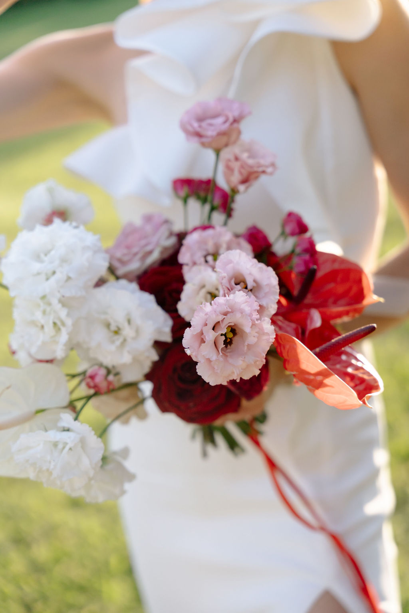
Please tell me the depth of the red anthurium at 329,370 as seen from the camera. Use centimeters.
I'd say 76.1 cm.
